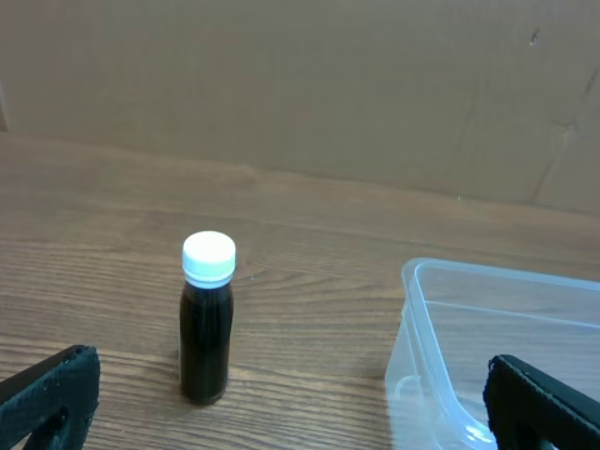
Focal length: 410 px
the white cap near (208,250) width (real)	0.029 m
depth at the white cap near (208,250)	0.226 m
